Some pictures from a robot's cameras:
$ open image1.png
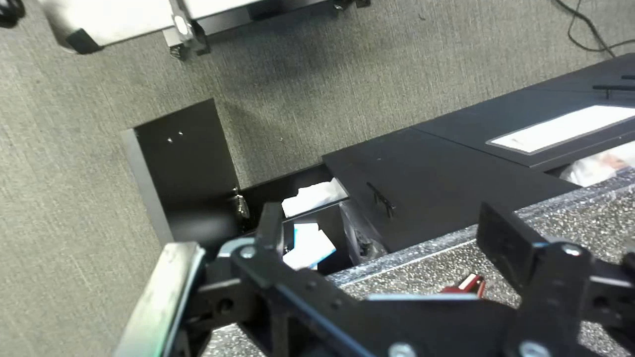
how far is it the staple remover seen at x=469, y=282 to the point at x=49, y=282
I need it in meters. roughly 1.481 m
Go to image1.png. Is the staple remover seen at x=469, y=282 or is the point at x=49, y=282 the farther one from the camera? the point at x=49, y=282
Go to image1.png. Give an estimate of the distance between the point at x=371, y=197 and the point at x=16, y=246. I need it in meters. roughly 1.308 m
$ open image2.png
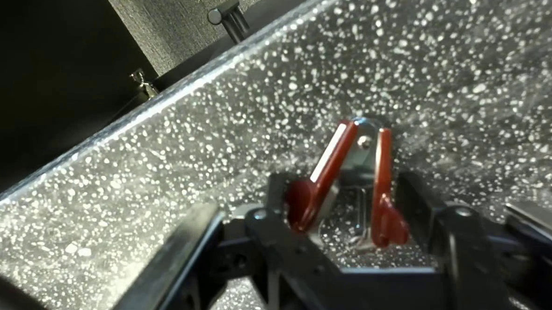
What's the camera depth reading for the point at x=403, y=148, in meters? roughly 0.164 m
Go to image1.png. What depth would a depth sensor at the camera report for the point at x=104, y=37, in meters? roughly 0.478 m
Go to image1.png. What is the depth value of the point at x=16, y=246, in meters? roughly 1.292 m
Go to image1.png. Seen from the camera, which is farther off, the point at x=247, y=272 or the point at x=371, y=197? the point at x=371, y=197
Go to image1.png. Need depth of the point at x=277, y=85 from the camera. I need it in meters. roughly 1.253 m
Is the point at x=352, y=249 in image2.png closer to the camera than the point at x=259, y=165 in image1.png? yes
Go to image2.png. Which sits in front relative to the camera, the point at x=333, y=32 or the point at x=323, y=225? the point at x=333, y=32
